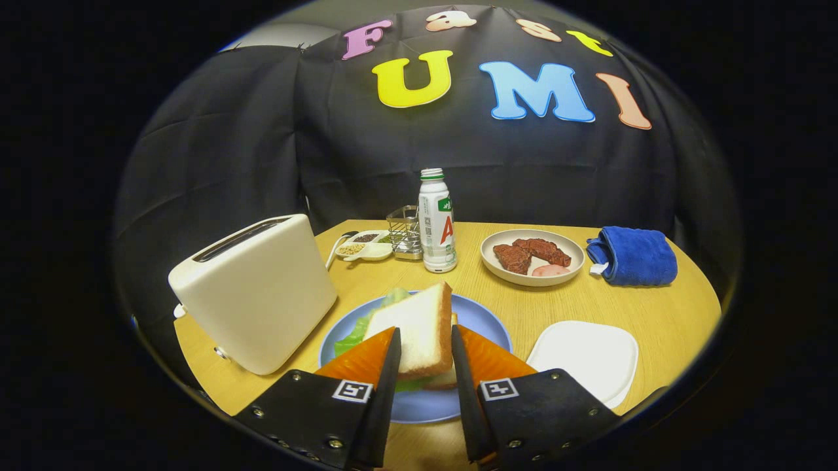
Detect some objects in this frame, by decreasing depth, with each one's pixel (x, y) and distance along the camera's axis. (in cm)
- white divided dish: [373, 250]; 48.5 cm
- metal wire rack: [403, 222]; 41.7 cm
- brown fried meat: [541, 248]; 38.7 cm
- beige bowl: [568, 246]; 36.5 cm
- brown fried meat: [517, 260]; 35.5 cm
- white bottle: [435, 212]; 33.8 cm

